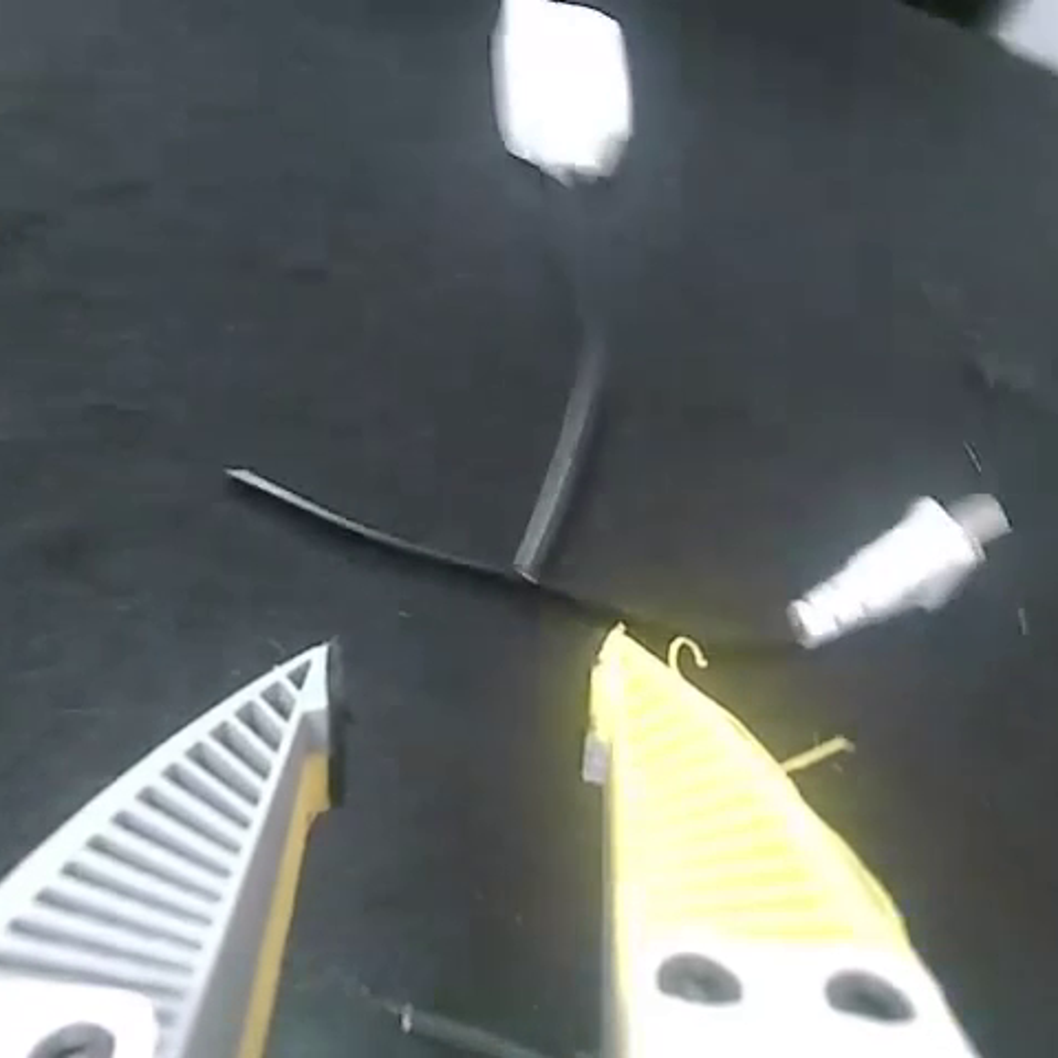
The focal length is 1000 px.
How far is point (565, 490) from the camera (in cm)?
23.1
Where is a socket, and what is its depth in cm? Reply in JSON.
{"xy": [558, 82], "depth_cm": 28.0}
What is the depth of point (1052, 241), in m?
0.319
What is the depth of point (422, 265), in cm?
26.0
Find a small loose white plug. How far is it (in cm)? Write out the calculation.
Position in the image: (889, 569)
Edges: (873, 540), (928, 609)
Apparent span = sqrt((928 - 873)**2 + (609 - 540)**2) = 88 px
Real span ~ 2.0 cm
Distance = focal length * real span / apparent span = 1000 * 2.0 / 88 = 22.7 cm
